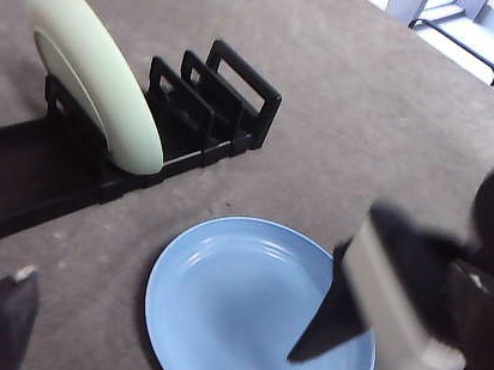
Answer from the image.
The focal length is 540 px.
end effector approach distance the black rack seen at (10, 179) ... 359 millimeters
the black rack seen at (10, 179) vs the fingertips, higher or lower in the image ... higher
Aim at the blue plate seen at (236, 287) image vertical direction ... down
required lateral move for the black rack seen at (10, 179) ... left
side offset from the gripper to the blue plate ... 8 millimeters left
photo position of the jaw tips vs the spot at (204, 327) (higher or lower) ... higher
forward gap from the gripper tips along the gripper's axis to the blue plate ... 312 millimeters
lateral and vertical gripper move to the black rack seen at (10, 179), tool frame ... 218 millimeters left, 131 millimeters down
